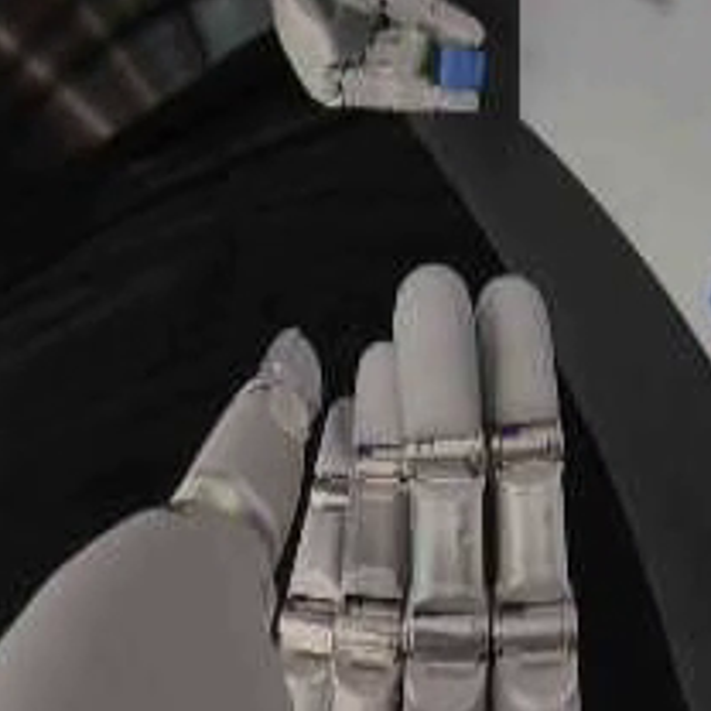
**Question:** is pixel (35, 258) nearer to camera compared to pixel (80, 480)
**Answer:** Nope

**Question:** Judge whether pixel (155, 128) lies more than 3000 mm away from the camera.
**Answer:** Nope

**Question:** Work out which of pixel (46, 432) and pixel (104, 18) is closer to the camera.
**Answer:** pixel (46, 432)

**Question:** Measured from the camera, is pixel (158, 104) farther than pixel (353, 271)?
**Answer:** Yep

**Question:** Please determine how far apart pixel (353, 271) and pixel (80, 480) are. In mm, please. Roughly is fine. Number only.
**Answer:** 629

